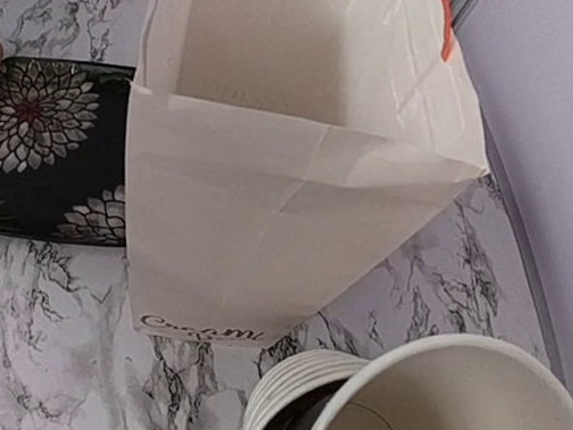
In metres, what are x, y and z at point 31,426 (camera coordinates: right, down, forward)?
(-0.194, 0.157, 0.283)

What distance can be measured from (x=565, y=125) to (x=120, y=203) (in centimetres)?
48.8

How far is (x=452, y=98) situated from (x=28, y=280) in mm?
337

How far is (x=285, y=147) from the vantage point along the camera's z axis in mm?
130

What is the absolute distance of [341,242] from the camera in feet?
0.602

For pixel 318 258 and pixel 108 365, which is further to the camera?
pixel 108 365

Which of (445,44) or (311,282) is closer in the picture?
(445,44)

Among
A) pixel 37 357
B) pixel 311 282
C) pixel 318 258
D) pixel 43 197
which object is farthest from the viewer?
pixel 43 197

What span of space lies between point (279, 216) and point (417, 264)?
0.310 metres

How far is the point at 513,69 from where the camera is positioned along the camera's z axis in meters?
0.546

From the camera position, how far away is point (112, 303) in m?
0.346

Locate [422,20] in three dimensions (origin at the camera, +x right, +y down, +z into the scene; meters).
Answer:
(0.064, -0.093, 0.198)

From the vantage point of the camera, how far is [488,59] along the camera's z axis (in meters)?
0.595

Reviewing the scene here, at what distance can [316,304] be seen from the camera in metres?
0.255

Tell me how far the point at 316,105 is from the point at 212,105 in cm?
24.1

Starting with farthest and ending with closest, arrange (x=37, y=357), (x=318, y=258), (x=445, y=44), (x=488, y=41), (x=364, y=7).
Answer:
(x=488, y=41) → (x=37, y=357) → (x=364, y=7) → (x=318, y=258) → (x=445, y=44)

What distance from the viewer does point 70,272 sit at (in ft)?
1.137

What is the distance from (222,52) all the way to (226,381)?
0.847 ft

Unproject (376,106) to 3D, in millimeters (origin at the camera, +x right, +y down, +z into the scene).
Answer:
(47, -57, 233)

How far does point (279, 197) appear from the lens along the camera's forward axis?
15.3 cm

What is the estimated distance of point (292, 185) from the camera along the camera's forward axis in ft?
0.480

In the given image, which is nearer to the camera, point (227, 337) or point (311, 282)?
point (311, 282)

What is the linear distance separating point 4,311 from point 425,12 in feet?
1.179
